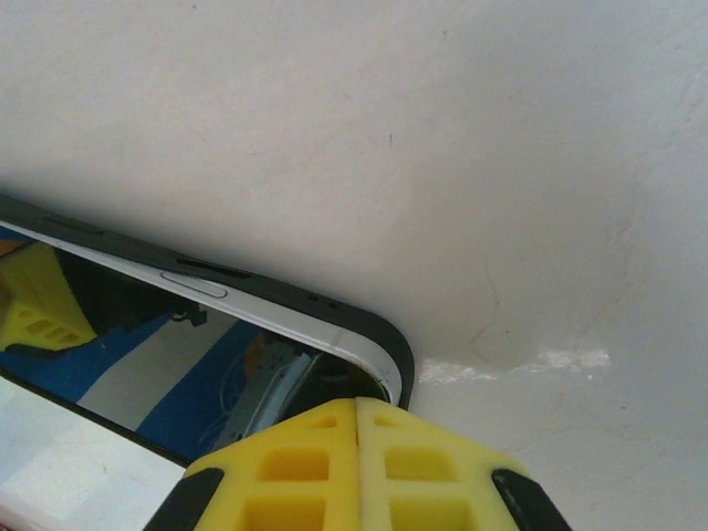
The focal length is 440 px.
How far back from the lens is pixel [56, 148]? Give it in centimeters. 11.6 centimeters from the camera.
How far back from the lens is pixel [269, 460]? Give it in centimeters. 7.0 centimeters from the camera.
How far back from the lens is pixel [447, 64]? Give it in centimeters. 7.6 centimeters from the camera.
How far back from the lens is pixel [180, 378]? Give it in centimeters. 12.2 centimeters from the camera.
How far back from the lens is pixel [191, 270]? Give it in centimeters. 10.5 centimeters from the camera.
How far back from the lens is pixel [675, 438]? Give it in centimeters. 8.9 centimeters from the camera.
